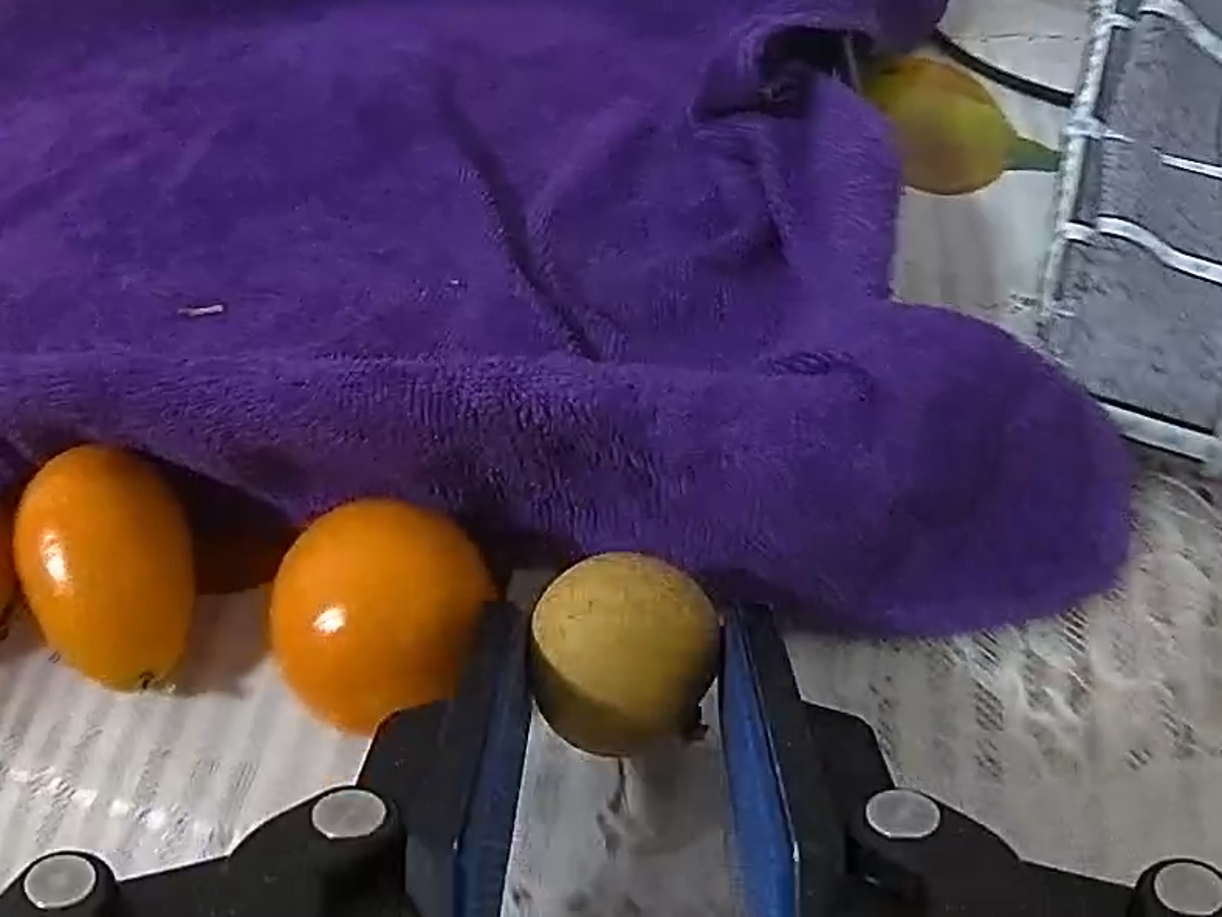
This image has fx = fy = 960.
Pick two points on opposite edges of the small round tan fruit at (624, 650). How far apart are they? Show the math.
True size ≈ 2.5 cm
Endpoints: (624, 553), (624, 756)
Apparent size = 756 - 553 = 203 px
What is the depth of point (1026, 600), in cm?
13.1
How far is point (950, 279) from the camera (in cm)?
19.1
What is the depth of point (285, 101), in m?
0.252
